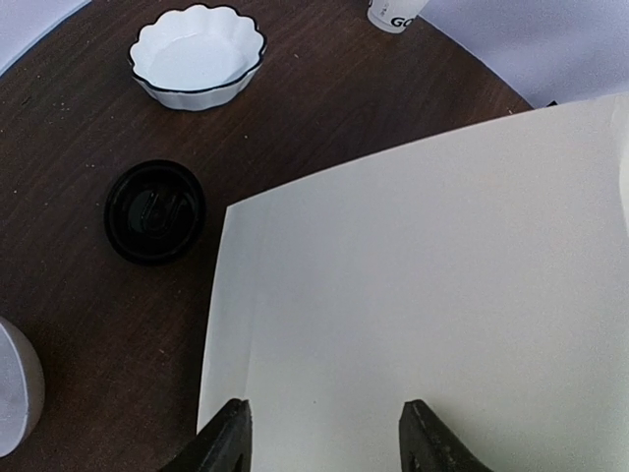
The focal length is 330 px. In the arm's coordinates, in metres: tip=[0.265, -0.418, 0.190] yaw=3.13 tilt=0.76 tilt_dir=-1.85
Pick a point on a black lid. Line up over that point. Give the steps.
Black lid: at (155, 202)
Spot straight below the gripper: (273, 372)
Offset right in the picture ≈ -0.111 m
Offset up in the picture ≈ 0.134 m
Picture right, in the arm's axes = (cos(yaw), sin(yaw)) = (cos(3.13), sin(3.13)) = (-1.000, 0.012)
Picture up, in the arm's axes = (-sin(yaw), cos(yaw)) = (-0.012, -1.000)
Move = offset right × picture right + offset up × picture up = -0.111 × (-1.000, 0.012) + 0.134 × (-0.012, -1.000) = (0.109, -0.135) m
Target = tip + move = (0.265, -0.418) + (0.109, -0.135) = (0.374, -0.553) m
Length of the move = √(0.109² + (-0.135)²) = 0.174 m
Lined up already (within 0.02 m)? 0.174 ≥ 0.02, so no
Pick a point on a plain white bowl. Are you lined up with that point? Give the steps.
Plain white bowl: at (200, 54)
Spot straight below the gripper: (273, 372)
Offset right in the picture ≈ -0.106 m
Offset up in the picture ≈ 0.312 m
Picture right, in the arm's axes = (cos(yaw), sin(yaw)) = (cos(3.13), sin(3.13)) = (-1.000, 0.012)
Picture up, in the arm's axes = (-sin(yaw), cos(yaw)) = (-0.012, -1.000)
Move = offset right × picture right + offset up × picture up = -0.106 × (-1.000, 0.012) + 0.312 × (-0.012, -1.000) = (0.102, -0.313) m
Target = tip + move = (0.265, -0.418) + (0.102, -0.313) = (0.367, -0.731) m
Length of the move = √(0.102² + (-0.313)²) = 0.329 m
Lined up (within 0.02 m)? 0.329 ≥ 0.02, so no
